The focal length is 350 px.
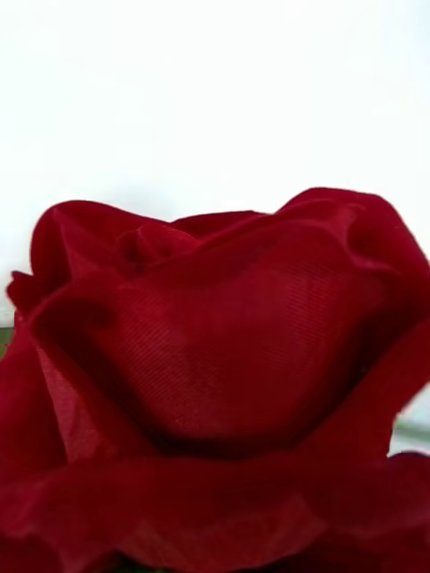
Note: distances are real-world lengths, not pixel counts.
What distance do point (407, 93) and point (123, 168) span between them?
120mm

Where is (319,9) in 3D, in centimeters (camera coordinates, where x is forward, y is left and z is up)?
(13.3, -4.2, 10.7)

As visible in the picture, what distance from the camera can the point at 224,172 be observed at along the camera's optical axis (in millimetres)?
151

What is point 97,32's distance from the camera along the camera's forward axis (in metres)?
0.151

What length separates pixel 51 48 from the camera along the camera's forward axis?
0.156 m

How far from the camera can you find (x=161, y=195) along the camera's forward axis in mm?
159

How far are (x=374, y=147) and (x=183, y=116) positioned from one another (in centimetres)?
8.0

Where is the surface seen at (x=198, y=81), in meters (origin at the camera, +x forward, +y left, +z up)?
(0.147, 0.005, 0.087)

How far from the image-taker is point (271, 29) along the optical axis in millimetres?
138

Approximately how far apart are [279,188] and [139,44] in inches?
3.39

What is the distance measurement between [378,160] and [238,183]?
5.6cm

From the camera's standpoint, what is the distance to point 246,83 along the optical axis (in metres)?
0.143

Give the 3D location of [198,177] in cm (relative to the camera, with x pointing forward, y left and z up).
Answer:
(15.4, 0.5, 4.8)

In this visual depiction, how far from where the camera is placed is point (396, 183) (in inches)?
5.48

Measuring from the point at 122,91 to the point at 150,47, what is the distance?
0.021 metres

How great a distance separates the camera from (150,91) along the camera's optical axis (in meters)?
0.151

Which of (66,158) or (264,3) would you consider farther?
(66,158)

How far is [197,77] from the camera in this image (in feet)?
0.481

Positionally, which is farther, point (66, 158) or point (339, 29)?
point (66, 158)

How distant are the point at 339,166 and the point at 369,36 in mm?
48
